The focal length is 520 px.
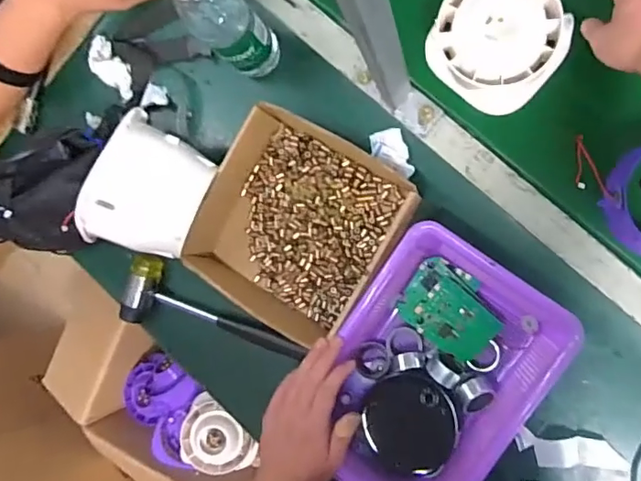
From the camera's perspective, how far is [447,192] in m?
0.570

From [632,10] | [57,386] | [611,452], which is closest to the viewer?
[632,10]

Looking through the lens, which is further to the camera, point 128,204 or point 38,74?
point 38,74

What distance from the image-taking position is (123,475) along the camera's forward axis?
116.2 cm

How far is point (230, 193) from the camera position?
0.636 m

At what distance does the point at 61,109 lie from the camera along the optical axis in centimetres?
72.1

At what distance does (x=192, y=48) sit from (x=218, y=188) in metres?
0.177

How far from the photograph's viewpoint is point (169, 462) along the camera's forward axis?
1045mm

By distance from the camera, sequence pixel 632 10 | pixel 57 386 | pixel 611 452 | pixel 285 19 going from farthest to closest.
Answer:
1. pixel 57 386
2. pixel 285 19
3. pixel 611 452
4. pixel 632 10

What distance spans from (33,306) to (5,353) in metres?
0.385

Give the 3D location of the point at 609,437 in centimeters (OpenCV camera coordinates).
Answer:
(30.7, 21.0, 51.8)

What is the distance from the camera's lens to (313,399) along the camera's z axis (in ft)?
1.672

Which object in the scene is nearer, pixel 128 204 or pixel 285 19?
pixel 128 204

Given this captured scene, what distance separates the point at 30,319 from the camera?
5.108 ft

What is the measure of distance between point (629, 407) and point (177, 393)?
2.525 ft

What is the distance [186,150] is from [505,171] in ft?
1.126

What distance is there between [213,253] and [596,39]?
0.467 meters

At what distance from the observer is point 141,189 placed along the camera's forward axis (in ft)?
1.774

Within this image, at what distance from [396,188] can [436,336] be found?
171 millimetres

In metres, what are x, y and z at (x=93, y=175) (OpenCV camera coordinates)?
(-0.211, -0.061, 0.524)

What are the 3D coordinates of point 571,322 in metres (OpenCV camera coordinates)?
(0.247, 0.081, 0.483)

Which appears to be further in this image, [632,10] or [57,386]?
[57,386]

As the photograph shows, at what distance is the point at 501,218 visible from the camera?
1.821 ft
